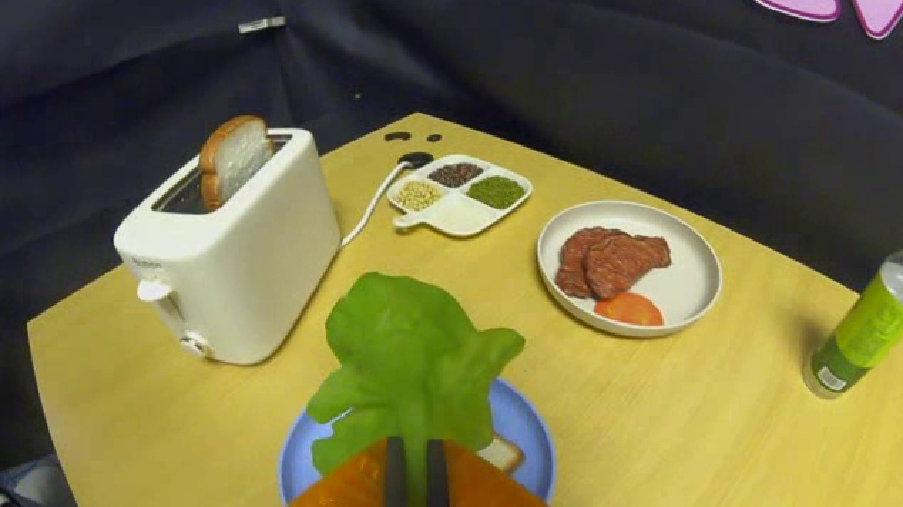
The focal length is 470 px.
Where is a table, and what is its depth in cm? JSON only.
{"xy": [724, 446], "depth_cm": 30.1}
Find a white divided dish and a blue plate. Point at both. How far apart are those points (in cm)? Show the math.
White divided dish: pixel (460, 198), depth ≈ 57.6 cm
Blue plate: pixel (519, 430), depth ≈ 32.8 cm
Difference across the image ≈ 23.9 cm
Depth difference = 57.6 − 32.8 = 24.8 cm
Total distance = √(difference across the image² + depth difference²) = √(23.9² + 24.8²) = 34.4 cm
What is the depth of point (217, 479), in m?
0.32
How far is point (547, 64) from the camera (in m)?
0.62
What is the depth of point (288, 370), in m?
0.41
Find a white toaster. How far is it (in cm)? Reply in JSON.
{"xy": [232, 267], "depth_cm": 34.4}
